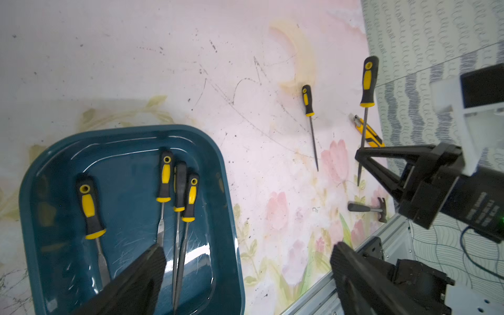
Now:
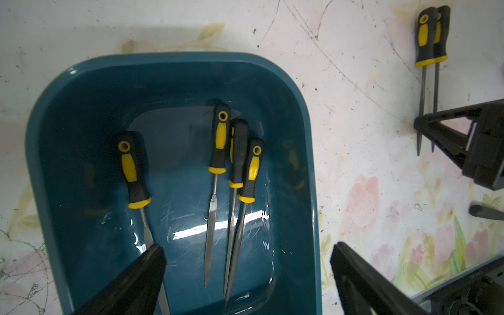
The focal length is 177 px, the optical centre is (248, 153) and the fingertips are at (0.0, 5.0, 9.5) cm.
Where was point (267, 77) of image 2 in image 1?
[197, 137]
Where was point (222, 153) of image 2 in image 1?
[167, 186]
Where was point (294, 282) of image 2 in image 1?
[231, 281]
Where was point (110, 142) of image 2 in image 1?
[68, 185]
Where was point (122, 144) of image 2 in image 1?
[82, 187]
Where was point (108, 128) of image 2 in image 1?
[67, 174]
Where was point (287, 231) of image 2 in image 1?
[220, 241]
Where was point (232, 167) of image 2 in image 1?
[175, 196]
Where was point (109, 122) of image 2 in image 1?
[68, 170]
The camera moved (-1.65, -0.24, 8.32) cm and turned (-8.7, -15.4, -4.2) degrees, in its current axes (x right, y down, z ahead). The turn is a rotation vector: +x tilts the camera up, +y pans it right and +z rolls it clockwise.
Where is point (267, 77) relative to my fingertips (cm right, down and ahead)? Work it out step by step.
In image 1: (197, 137)
Lens distortion: small, but non-square pixels can throw off triangulation
Depth: about 12.6 cm
Right of the camera: about 1.4 cm
Down from the camera: about -5.0 cm
Offset = (right, down, depth) - fingertips = (1.4, -5.0, 12.6) - (0.0, 5.0, 9.5) = (1.4, -10.0, 3.1) cm
Between the fingers? no
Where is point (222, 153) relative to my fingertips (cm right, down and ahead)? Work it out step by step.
In image 1: (167, 186)
Lens distortion: small
With the camera's turn undone = (167, 186) rotated by (8.7, 15.4, 4.2) degrees = (219, 153)
Parallax in x = 219 - 222 = -3 px, too small to triangulate
Depth: about 16.5 cm
Right of the camera = (x - centre x) * depth / focal length = (222 - 248) * 16.5 / 177 = -2.4 cm
Down from the camera = (y - centre y) * depth / focal length = (153 - 153) * 16.5 / 177 = 0.0 cm
Offset = (right, down, depth) - fingertips = (-2.4, 0.0, 16.5) - (0.0, 5.0, 9.5) = (-2.4, -5.0, 7.0) cm
Between the fingers? no
